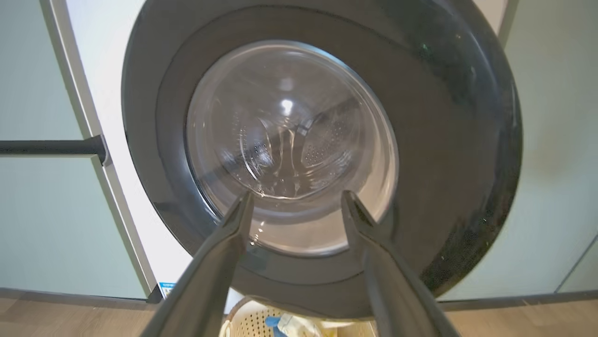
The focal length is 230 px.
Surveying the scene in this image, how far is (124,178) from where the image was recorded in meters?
0.41

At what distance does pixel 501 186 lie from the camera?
18.6 centimetres

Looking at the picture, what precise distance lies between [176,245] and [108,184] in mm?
172

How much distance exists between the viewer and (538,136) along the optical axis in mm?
362

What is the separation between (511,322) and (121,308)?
3.526 feet

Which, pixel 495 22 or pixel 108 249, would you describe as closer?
pixel 495 22

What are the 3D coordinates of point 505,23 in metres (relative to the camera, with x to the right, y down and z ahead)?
(0.278, -0.188, 0.287)

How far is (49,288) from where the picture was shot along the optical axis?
1.785ft

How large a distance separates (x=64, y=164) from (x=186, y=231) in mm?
247

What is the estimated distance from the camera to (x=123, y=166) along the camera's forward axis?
1.290 feet

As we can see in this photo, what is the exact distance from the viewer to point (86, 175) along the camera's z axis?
39.6cm

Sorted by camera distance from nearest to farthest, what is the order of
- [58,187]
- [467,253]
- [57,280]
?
[467,253] → [58,187] → [57,280]

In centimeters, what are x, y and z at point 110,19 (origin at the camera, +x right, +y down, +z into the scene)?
(-25.0, -19.4, 29.0)

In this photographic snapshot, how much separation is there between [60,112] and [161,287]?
0.42 metres

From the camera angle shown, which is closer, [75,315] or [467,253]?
[467,253]

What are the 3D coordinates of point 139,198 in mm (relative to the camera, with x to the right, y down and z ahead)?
(-298, 65, 423)

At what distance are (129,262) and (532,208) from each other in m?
0.85

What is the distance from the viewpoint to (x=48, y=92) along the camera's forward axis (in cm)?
33.3

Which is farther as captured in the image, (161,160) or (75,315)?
(75,315)

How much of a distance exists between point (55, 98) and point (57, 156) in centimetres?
10.9

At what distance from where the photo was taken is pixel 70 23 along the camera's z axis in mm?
293

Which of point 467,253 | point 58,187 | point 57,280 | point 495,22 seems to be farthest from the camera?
point 57,280

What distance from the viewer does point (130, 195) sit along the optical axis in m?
0.42
